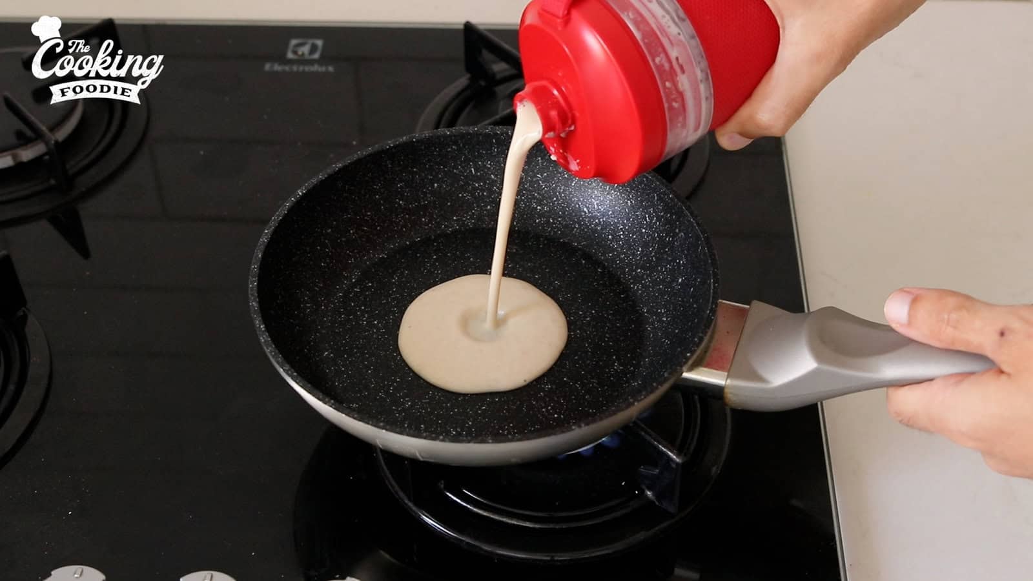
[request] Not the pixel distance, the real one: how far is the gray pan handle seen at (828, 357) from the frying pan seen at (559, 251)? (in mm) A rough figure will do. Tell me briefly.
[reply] Around 249 millimetres, point to point.
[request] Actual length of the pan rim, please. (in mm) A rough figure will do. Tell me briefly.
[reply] About 219 millimetres.
